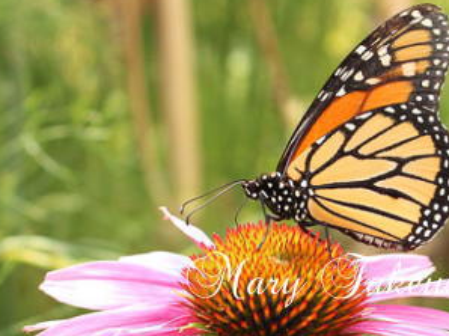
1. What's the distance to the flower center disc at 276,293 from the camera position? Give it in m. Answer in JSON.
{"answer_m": 0.258}
